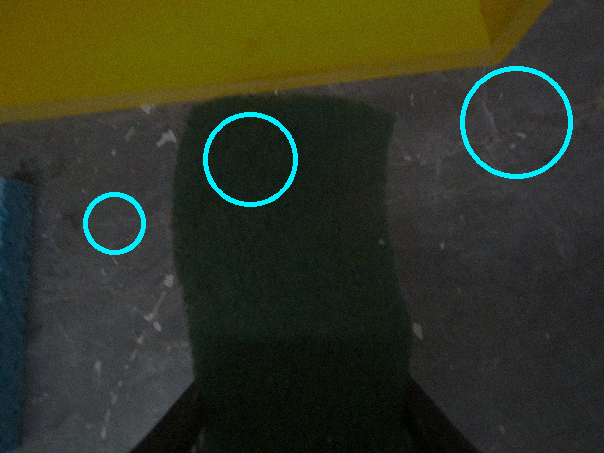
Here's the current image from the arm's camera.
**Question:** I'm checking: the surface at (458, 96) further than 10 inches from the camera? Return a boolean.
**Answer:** False

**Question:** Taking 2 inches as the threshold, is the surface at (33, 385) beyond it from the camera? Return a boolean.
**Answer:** True

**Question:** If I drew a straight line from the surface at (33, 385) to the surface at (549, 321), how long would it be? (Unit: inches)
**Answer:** 9.4 inches

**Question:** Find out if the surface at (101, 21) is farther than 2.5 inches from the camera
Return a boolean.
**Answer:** True

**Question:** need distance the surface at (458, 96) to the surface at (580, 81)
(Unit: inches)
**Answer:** 2.4 inches

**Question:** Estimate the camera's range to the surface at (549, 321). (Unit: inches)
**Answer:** 4.3 inches

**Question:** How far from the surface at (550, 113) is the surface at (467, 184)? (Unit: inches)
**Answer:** 2.2 inches

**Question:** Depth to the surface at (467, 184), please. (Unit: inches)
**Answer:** 4.8 inches

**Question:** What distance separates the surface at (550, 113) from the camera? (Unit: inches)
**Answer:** 4.9 inches

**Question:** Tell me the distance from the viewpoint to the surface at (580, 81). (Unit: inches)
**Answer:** 5.0 inches

